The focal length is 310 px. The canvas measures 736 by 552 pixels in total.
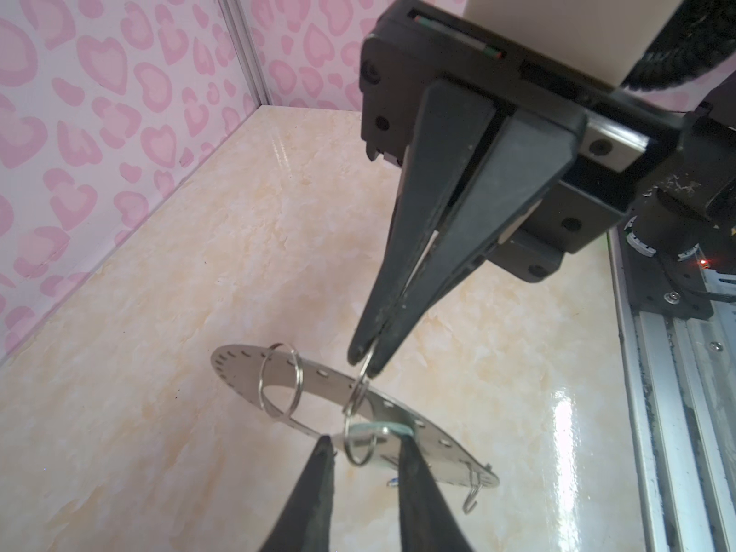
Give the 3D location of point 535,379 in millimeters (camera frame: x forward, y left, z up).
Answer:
(317, -170, -98)

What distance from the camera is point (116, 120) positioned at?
0.499 metres

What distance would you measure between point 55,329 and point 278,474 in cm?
38.3

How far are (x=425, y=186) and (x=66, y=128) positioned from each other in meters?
0.602

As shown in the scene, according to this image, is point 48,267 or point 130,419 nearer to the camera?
point 130,419

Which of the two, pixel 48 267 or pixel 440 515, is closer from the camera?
pixel 440 515

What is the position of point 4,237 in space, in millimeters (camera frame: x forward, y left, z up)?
(403, 481, 48)

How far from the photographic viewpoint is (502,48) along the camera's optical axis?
9.5cm

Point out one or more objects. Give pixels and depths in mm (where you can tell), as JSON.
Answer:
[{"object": "key ring", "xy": [348, 444]}, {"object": "pale mint green key", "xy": [382, 427], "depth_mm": 98}, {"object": "larger split ring", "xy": [279, 382]}, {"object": "small wire hook", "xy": [472, 497]}]

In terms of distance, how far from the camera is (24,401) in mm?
363

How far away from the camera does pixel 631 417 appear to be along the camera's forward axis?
0.294 meters

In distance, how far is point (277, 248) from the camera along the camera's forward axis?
46.4cm

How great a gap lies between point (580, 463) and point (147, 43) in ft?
2.658

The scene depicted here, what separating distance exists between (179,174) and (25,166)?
23.4cm

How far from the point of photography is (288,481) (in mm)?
288

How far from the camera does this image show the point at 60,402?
1.176 ft

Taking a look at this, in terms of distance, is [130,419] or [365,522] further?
[130,419]

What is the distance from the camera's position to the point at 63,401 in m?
0.358
